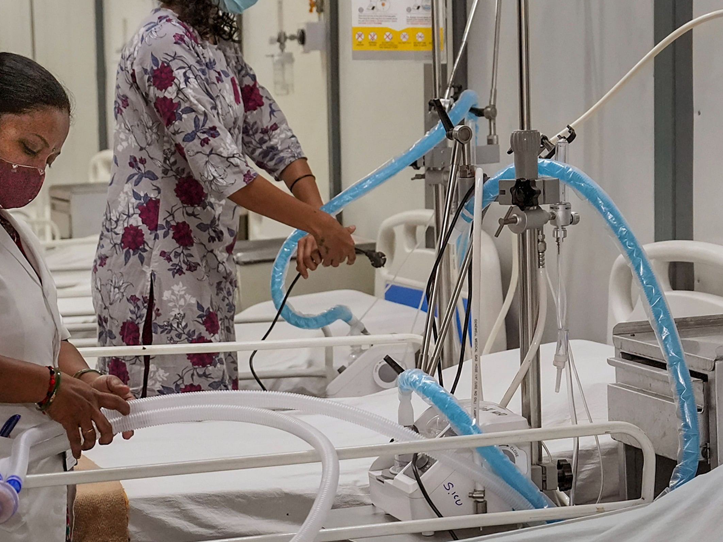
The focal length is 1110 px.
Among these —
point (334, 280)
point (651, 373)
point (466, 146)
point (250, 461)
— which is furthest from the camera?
point (334, 280)

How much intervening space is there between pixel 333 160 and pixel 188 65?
233cm

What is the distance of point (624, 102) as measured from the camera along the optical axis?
2.93 m

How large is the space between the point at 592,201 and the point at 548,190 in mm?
78

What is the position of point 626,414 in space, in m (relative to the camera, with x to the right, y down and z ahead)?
(0.48, 0.26, 2.03)

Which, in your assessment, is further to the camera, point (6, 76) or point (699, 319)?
point (699, 319)

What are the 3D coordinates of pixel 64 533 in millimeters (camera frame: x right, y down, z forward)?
(-440, 391, 1637)

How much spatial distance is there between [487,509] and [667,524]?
324mm

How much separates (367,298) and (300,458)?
2546 millimetres

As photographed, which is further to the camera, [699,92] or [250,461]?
[699,92]

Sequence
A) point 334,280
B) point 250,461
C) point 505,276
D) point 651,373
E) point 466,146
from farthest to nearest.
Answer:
point 334,280 > point 505,276 > point 466,146 > point 651,373 > point 250,461

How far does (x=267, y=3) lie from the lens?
4.84m

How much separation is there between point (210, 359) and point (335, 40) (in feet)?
7.56

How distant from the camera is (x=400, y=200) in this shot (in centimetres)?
425

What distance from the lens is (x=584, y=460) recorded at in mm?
2214

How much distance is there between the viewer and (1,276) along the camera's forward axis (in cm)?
153

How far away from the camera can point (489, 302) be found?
345 cm

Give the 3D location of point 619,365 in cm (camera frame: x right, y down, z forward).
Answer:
(47, 17, 206)

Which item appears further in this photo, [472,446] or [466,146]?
[466,146]

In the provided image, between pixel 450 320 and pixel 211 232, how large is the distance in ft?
1.91

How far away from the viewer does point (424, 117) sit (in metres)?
4.18

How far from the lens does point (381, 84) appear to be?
4.32m

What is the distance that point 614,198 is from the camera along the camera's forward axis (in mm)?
2965
